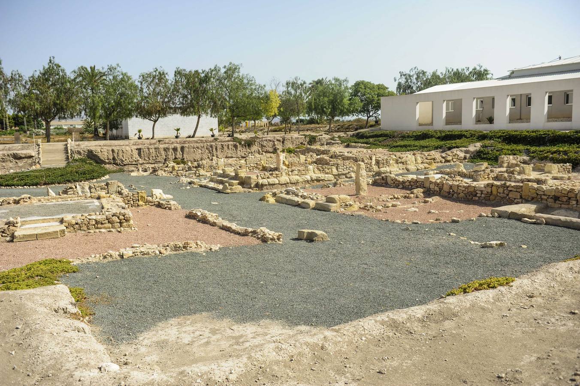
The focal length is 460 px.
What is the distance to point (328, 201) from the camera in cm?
1817

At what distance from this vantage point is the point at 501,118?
4028 centimetres

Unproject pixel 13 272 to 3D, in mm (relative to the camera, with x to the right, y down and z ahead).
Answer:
(-5901, 1707, 9875)

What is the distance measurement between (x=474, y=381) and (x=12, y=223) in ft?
43.8

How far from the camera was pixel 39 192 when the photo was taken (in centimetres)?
2452

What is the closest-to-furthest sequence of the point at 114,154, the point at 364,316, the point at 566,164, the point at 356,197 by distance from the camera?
the point at 364,316 < the point at 356,197 < the point at 566,164 < the point at 114,154

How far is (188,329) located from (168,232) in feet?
24.7

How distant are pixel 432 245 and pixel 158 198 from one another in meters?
13.1

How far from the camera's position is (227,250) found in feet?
40.2

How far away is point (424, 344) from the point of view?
6.64m

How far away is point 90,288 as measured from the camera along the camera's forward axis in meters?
9.40

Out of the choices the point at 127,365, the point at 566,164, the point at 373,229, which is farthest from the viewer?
the point at 566,164

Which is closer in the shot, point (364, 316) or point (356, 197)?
point (364, 316)

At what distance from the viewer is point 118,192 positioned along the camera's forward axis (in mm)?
22109

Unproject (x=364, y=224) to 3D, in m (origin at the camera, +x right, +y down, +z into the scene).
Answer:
(2.40, 1.01, 15.00)

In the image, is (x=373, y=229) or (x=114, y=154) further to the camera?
(x=114, y=154)

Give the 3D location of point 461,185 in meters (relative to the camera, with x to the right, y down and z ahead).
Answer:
(7.03, -0.29, 18.98)

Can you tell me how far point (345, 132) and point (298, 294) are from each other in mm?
49939

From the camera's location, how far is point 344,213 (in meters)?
16.9

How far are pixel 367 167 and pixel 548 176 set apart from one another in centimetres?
1031

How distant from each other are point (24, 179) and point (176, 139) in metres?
20.0

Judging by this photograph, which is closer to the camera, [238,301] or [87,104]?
[238,301]

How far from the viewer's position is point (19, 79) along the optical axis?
140ft
